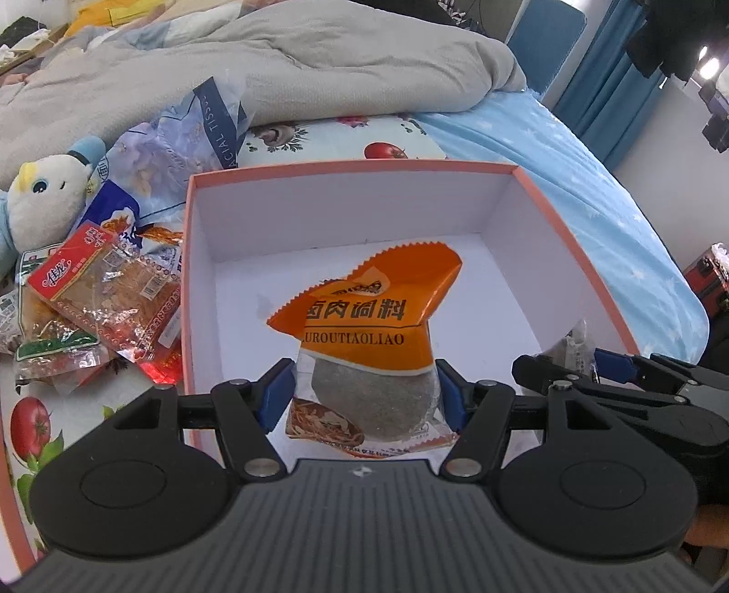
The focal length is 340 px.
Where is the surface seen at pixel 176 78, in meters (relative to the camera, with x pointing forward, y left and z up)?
(0.402, 0.295, 0.325)

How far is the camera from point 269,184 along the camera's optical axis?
27.4 cm

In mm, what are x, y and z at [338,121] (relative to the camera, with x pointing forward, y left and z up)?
(504, 43, 265)

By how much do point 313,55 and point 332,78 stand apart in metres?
0.13

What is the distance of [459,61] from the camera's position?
0.58 metres

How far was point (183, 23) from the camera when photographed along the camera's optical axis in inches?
22.11

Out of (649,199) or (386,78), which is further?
(649,199)

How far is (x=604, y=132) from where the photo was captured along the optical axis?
66.01 inches

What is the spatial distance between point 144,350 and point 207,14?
2.712 ft

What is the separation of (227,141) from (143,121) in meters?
0.18

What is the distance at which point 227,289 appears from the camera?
1.051ft

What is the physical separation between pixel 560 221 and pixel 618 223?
0.40m

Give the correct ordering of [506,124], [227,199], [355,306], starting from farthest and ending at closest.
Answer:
[506,124] > [227,199] > [355,306]

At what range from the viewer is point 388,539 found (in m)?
0.04

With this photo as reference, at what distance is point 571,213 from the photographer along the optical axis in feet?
1.66

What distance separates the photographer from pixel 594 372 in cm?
19.1

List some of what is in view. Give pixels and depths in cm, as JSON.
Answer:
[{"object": "orange-topped seasoning packet", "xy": [369, 337], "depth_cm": 12.9}]

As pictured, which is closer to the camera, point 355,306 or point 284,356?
point 355,306
